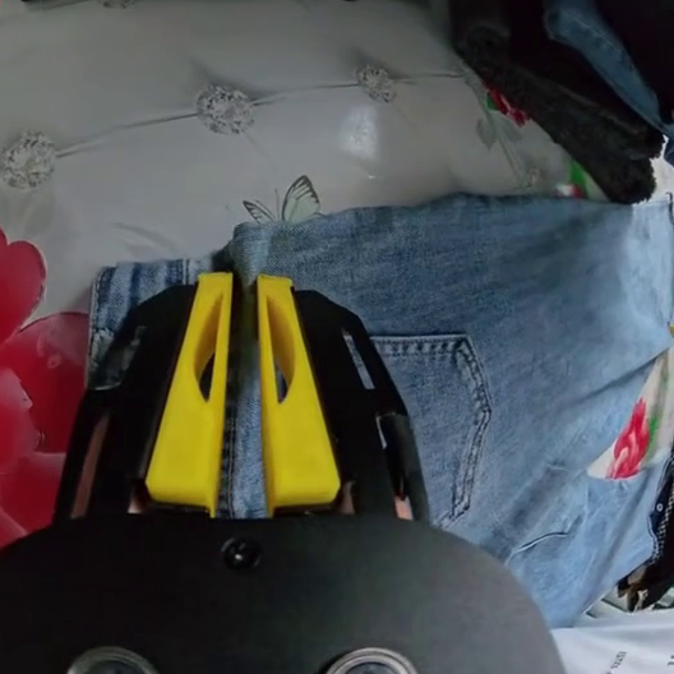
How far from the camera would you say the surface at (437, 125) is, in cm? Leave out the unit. 26.3
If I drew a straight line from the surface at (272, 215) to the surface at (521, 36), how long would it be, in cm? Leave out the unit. 29.2
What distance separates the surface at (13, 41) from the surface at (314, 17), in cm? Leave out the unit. 22.6
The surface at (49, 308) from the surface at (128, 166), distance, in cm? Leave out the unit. 9.1
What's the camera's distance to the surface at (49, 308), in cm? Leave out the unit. 14.7
